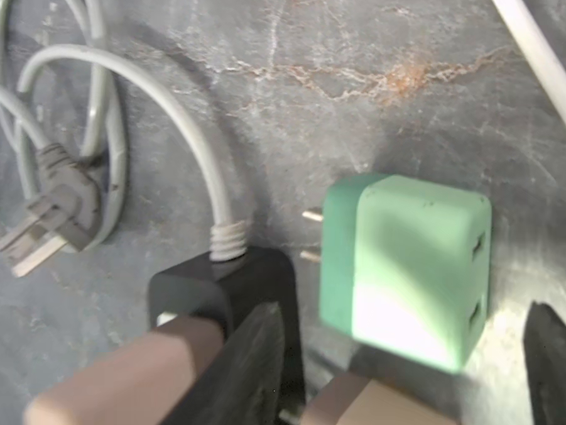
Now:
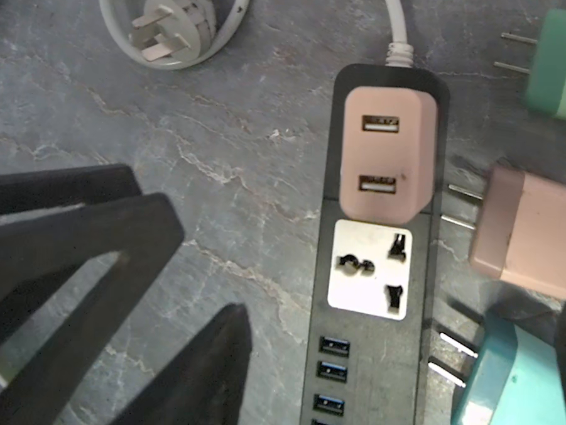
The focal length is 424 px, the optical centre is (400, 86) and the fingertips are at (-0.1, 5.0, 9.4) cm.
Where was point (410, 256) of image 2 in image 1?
out of view
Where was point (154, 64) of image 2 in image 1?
[70, 248]
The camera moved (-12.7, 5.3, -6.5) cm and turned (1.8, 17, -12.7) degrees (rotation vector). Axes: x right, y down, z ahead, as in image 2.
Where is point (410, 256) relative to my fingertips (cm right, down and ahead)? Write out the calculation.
Match in image 1: out of view, so can't triangulate
Estimated depth ≈ 17.6 cm
Right of the camera ≈ 0.4 cm
Down from the camera ≈ 6.6 cm
From the fingertips = (right, down, depth) - fingertips = (0.4, 6.6, 17.6) - (-0.1, 5.0, 9.4) = (0.5, 1.6, 8.2) cm
Is that point where the fingertips would close? no
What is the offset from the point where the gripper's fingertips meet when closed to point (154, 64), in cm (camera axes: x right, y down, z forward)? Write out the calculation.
Match in image 1: (70, 248)
Lens distortion: small
Without the rotation = (70, 248) rotated by (-1.8, -17, 12.7) degrees = (-258, 205)
Shift in x = -258 - 154 = -412 px
Pixels from centre = -258 - 400 = -658 px
Depth = (focal length · move right - pixels from centre · move ahead) / shift = (424 · (-12.7) - (-658) · (-6.5)) / (-412) = (-5384.8 - 4277) / (-412) = -9661.8 / (-412) = 23.5 cm
Right of the camera = (x - centre x) · depth / focal length = (154 - 400) · 23.5 / 424 = -13.6 cm
Down from the camera = (y - centre y) · depth / focal length = (64 - 86) · 23.5 / 424 = -1.2 cm
From the fingertips = (right, down, depth) - fingertips = (-13.6, -1.2, 23.5) - (-0.1, 5.0, 9.4) = (-13.5, -6.2, 14.1) cm
Is that point where the fingertips would close? no
